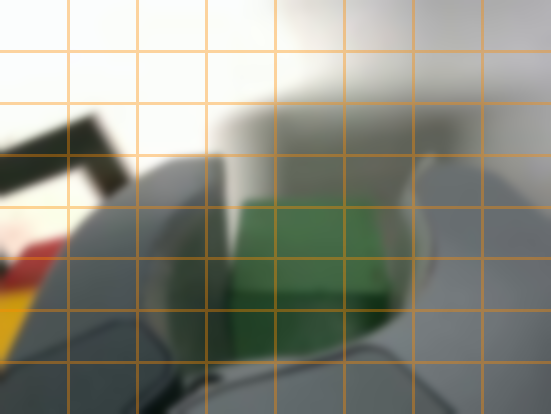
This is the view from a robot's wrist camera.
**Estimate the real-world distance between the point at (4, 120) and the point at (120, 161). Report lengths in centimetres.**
approx. 4.7 centimetres

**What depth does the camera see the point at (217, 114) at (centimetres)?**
approx. 18.1 centimetres

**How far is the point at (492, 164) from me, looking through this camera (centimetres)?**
approx. 18.8 centimetres

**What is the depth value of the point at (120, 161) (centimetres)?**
approx. 19.2 centimetres

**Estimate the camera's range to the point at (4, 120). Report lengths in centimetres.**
approx. 18.4 centimetres

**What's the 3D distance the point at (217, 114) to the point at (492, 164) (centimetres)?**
approx. 10.0 centimetres

